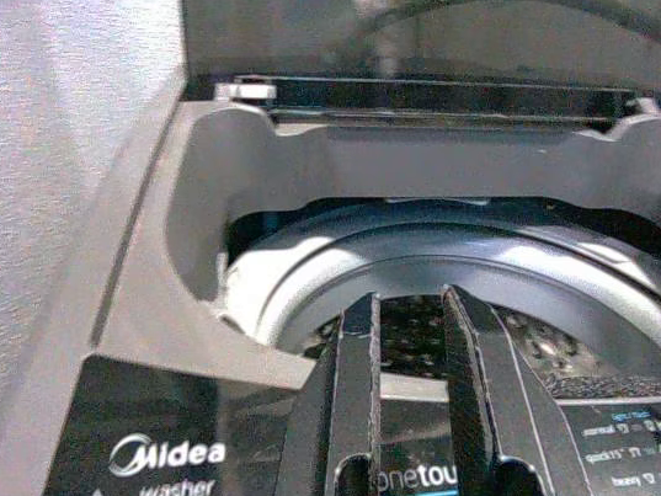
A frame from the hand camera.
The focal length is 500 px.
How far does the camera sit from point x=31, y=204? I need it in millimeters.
460 millimeters
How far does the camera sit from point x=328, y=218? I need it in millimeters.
482 millimeters
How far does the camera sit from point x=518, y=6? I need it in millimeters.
396 millimeters
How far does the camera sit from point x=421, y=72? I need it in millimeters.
420 millimeters
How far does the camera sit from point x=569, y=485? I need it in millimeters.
62 millimeters
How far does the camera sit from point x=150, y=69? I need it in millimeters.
561 millimeters
